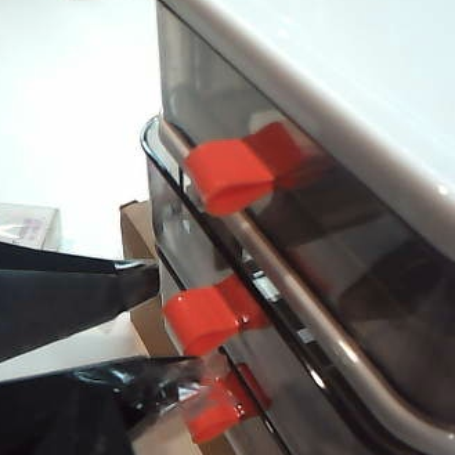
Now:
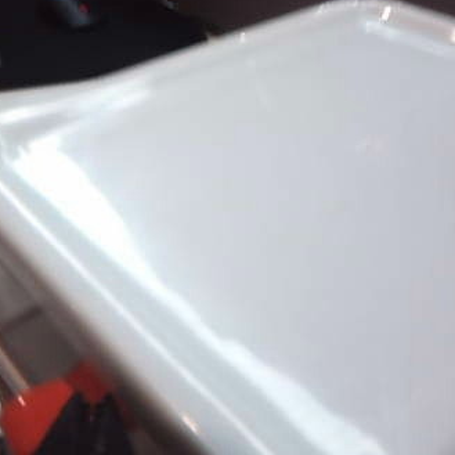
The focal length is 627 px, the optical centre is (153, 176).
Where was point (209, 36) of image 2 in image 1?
out of view
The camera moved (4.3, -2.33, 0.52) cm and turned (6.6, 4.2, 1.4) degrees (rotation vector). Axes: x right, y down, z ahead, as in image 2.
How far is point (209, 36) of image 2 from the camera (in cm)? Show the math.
Match in image 1: out of view, so can't triangulate
Estimated depth ≈ 86.1 cm
